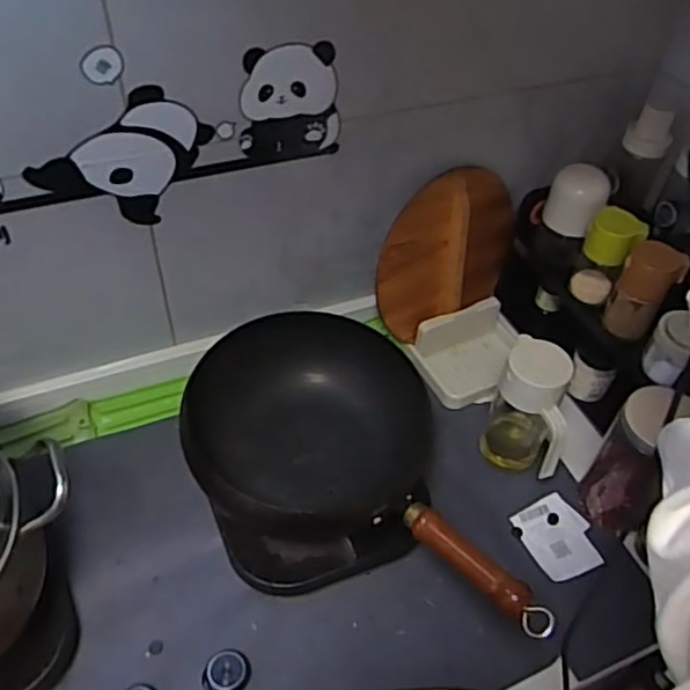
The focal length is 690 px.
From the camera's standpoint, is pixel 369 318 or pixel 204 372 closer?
pixel 204 372

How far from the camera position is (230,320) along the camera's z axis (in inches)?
38.47

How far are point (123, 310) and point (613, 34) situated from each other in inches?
29.48

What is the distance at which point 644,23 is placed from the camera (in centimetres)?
92.5

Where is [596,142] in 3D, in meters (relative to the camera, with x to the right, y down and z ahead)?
(0.375, -0.297, 1.036)

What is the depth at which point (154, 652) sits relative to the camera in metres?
0.745

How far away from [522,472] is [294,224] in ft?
1.469

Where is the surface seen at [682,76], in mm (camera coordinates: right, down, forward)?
(450, -354, 930)

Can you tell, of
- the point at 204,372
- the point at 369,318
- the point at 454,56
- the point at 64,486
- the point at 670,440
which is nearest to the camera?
the point at 670,440

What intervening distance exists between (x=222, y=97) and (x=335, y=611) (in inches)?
22.80

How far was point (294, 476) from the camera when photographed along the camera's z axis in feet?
2.692

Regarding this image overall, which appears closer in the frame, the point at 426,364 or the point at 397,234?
the point at 397,234

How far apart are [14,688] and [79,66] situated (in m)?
0.599

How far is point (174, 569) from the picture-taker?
0.811m

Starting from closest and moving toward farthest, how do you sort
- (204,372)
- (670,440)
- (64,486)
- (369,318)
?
(670,440), (64,486), (204,372), (369,318)

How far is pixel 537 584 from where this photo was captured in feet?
2.714

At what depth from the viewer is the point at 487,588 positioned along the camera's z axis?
59.3 centimetres

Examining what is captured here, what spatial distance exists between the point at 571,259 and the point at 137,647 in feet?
2.501

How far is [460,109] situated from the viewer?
1.051 meters

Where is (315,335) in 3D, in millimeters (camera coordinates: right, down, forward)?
(-34, -10, 842)

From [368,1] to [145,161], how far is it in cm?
29.5

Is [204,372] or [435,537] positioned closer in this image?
[435,537]

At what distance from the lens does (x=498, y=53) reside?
1.001 metres
